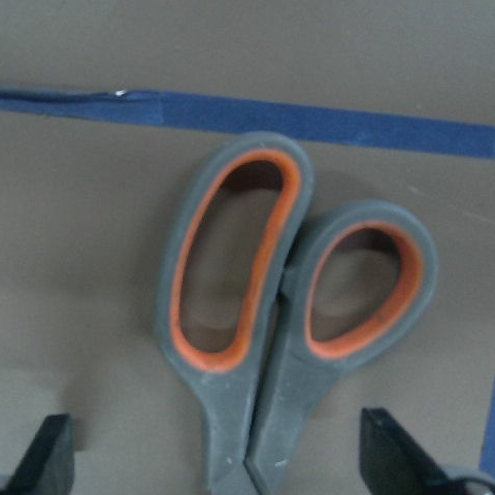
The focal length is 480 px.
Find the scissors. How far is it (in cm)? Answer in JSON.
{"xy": [259, 387], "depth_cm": 14.5}
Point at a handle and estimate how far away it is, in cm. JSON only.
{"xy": [222, 378], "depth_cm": 13.7}
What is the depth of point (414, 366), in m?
0.153
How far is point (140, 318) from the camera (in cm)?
14.4
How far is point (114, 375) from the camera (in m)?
0.146
